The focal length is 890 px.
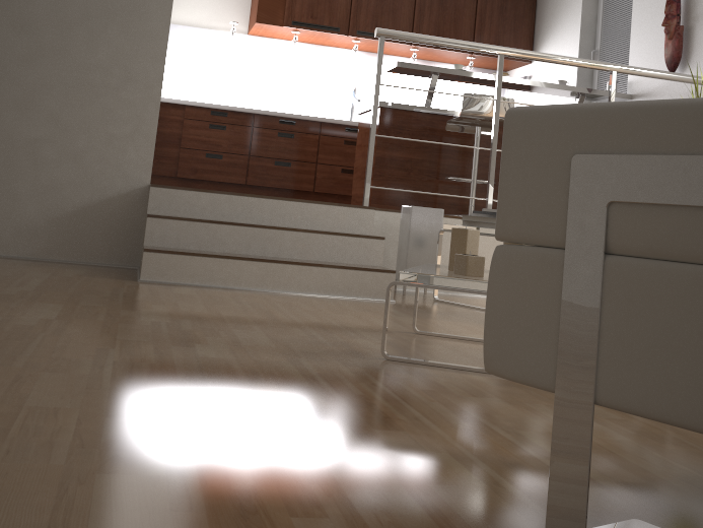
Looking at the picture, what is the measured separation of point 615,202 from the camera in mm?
1145

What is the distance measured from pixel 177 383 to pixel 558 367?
1006 mm

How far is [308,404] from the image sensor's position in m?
1.90

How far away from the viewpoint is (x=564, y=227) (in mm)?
1209

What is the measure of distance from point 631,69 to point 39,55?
352 centimetres

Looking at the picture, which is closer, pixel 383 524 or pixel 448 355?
pixel 383 524

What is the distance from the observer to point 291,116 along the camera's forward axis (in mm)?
7903

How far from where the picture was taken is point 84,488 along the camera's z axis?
1239 millimetres

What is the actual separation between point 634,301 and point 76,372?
129 cm

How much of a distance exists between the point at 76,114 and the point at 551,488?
4.03 meters

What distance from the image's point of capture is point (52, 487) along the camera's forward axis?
1.23 meters

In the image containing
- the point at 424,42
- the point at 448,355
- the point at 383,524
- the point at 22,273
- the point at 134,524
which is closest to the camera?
the point at 134,524

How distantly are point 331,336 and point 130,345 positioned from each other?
2.50 feet

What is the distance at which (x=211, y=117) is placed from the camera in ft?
25.5

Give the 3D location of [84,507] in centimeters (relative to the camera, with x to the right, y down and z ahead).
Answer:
(-33, 30, 117)

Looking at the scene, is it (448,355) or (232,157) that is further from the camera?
(232,157)

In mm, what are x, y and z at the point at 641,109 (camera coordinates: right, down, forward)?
(371, -196, 1120)

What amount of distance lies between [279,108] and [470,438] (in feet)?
23.2

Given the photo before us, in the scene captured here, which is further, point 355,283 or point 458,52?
point 458,52

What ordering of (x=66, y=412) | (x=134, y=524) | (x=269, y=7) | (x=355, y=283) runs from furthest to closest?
(x=269, y=7), (x=355, y=283), (x=66, y=412), (x=134, y=524)

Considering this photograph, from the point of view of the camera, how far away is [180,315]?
3.09 metres

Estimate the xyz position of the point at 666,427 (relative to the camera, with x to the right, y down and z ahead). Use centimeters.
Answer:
(69, 35, 204)

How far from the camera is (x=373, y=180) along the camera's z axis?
6419 millimetres
